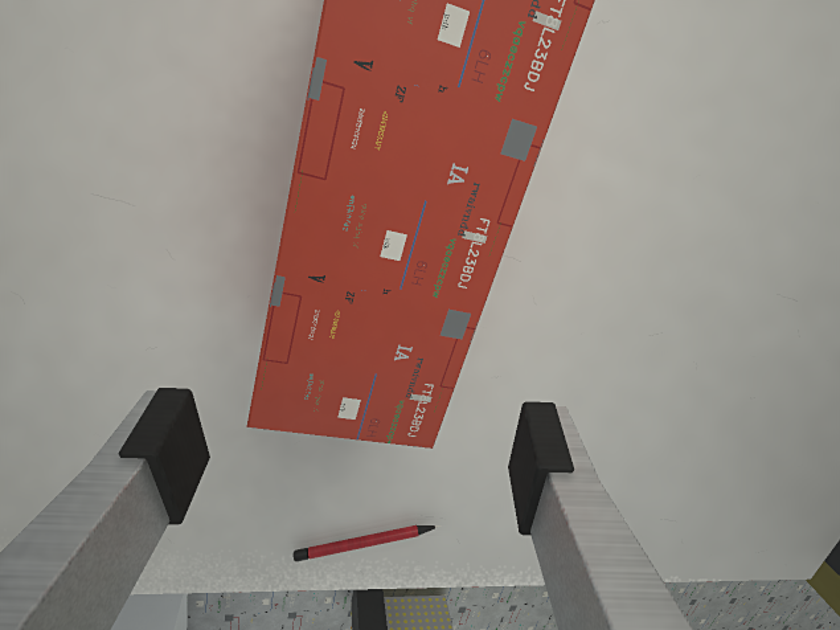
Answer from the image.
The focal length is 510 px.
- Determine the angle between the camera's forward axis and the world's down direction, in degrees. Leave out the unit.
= 28
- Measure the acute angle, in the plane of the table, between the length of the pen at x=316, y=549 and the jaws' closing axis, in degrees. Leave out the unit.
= 8
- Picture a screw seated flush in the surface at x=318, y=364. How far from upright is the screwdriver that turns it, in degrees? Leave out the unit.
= 0
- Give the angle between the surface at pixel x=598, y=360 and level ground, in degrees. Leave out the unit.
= 0
